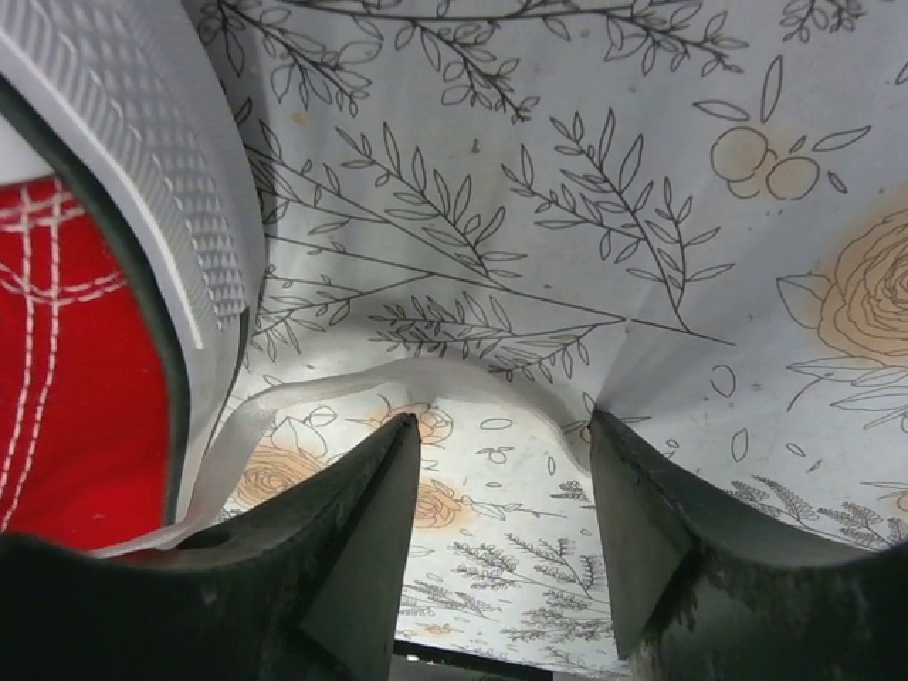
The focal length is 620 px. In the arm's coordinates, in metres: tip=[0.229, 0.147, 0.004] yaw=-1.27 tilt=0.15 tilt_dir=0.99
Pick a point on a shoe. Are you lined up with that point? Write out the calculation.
Shoe: at (81, 319)
Where the gripper would land: (504, 414)
Gap right in the picture ≈ -0.057 m
Gap up in the picture ≈ 0.060 m
Picture right, in the arm's axes = (cos(yaw), sin(yaw)) = (cos(-1.27), sin(-1.27)) = (0.296, -0.955)
Picture up, in the arm's axes = (-sin(yaw), cos(yaw)) = (0.955, 0.296)
Move = gap right * picture right + gap up * picture up = -0.057 * (0.296, -0.955) + 0.060 * (0.955, 0.296) = (0.040, 0.072) m
Goal = tip + move = (0.229, 0.147) + (0.040, 0.072) = (0.269, 0.219) m
Length of the move = sqrt(0.040^2 + 0.072^2) = 0.082 m
Lined up (within 0.02 m)? 0.082 >= 0.02, so no
